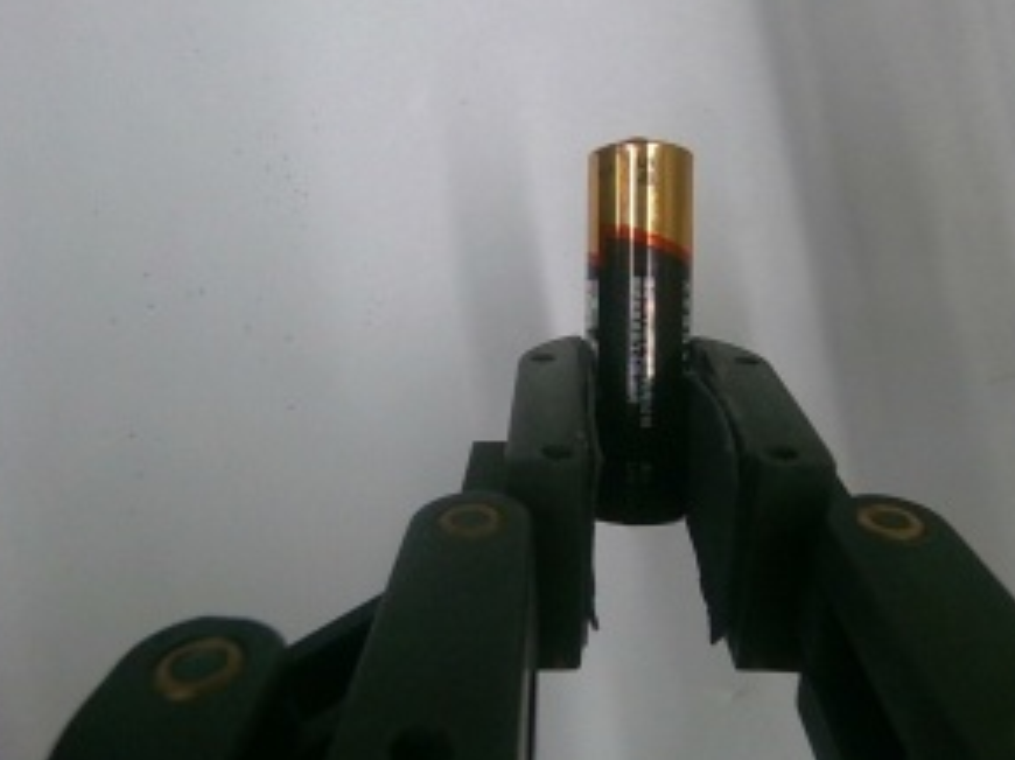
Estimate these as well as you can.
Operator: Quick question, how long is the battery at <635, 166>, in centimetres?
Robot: About 4.8 cm.
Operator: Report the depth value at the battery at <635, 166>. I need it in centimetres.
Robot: About 9.2 cm.
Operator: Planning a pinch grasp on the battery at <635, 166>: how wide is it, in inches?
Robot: About 0.5 in.
